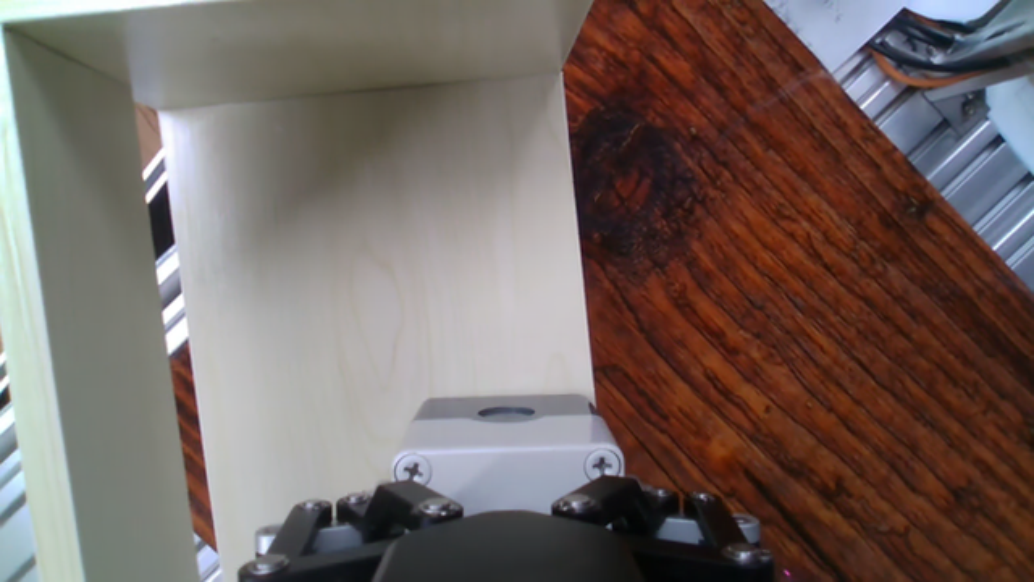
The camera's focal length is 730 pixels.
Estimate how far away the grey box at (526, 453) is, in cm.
23.8
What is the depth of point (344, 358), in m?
0.31
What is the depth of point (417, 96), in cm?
30.4
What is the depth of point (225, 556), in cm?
31.2
